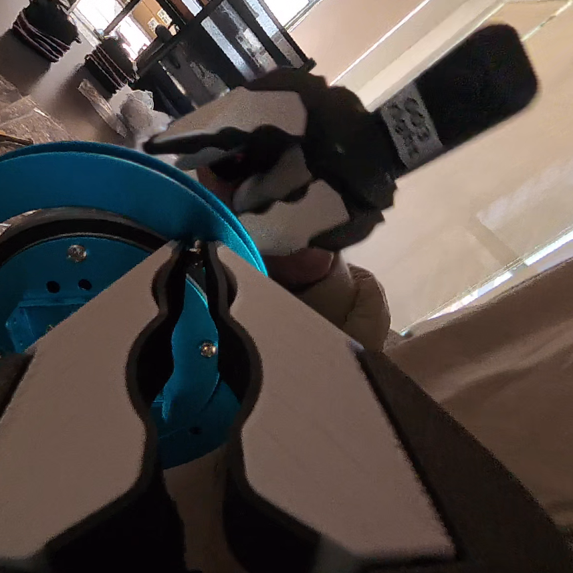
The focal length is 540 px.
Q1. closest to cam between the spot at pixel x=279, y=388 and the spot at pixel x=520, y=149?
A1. The spot at pixel x=279, y=388

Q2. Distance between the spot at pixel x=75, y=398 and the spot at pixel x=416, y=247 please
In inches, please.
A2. 127.6 inches

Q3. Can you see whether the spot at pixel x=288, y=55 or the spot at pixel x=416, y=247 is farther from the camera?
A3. The spot at pixel x=416, y=247

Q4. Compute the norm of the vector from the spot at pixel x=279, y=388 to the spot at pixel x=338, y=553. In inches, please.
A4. 1.1 inches

